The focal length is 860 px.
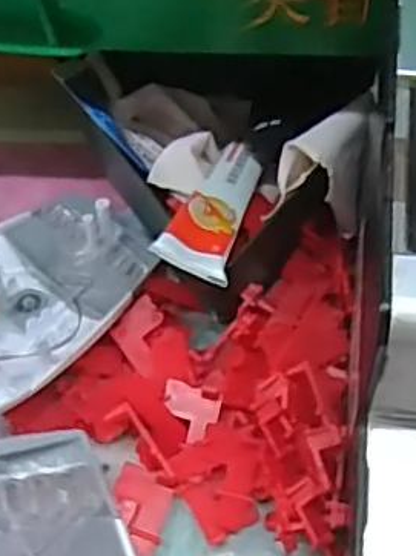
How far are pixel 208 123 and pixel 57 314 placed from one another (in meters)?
0.11

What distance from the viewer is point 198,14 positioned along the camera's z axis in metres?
0.36

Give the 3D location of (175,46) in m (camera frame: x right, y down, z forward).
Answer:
(-0.014, -0.099, 0.367)

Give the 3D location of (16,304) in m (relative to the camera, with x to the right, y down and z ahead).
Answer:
(-0.083, 0.012, 0.373)

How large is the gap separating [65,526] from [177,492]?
12.8 cm

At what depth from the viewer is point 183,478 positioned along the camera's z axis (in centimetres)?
33.4

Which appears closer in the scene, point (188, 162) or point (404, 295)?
point (404, 295)

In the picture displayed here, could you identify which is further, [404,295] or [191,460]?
[191,460]

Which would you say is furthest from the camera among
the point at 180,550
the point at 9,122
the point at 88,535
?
the point at 9,122

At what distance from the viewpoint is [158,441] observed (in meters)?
0.34

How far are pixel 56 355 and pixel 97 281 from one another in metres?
0.05

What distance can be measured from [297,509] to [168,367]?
0.08 metres

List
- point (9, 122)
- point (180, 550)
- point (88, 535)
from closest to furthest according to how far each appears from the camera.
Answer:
point (88, 535), point (180, 550), point (9, 122)

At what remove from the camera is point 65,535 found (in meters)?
0.21

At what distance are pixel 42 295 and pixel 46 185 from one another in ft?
0.22

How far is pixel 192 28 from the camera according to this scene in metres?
0.36

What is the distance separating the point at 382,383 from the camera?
26.3 centimetres

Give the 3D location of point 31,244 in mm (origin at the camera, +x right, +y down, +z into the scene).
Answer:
(-81, -15, 393)

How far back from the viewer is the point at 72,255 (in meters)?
0.39

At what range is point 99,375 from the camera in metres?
0.36

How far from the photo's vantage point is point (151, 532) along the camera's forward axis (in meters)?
0.33

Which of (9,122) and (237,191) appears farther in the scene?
(9,122)
